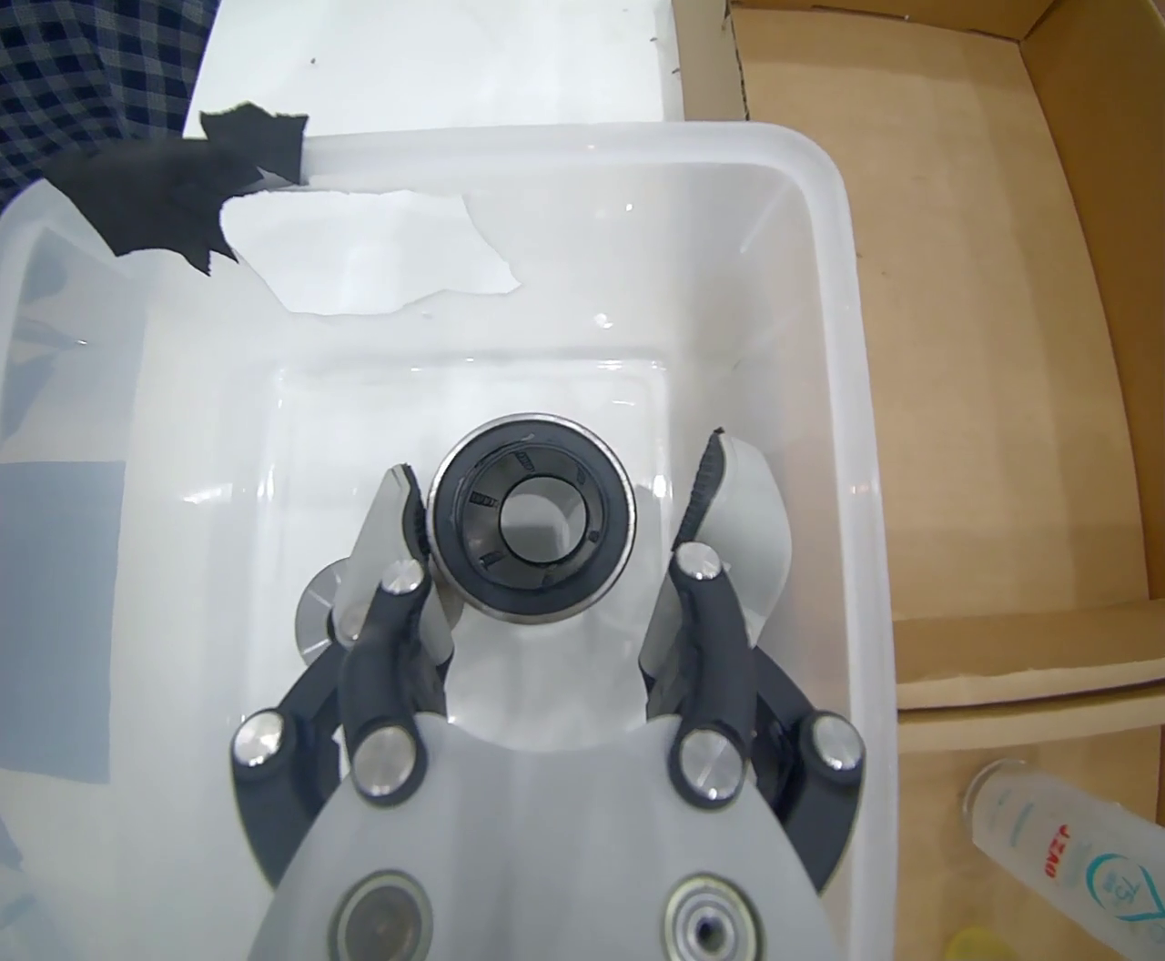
Judging by the image, how wide do you think the round black-and-silver bearing seen at x=482, y=547 is in cm?

About 4.9 centimeters.

Check which of the small silver disc seen at x=314, y=620 and the translucent white plastic bin seen at x=846, y=384 is farther from the camera.

The small silver disc.

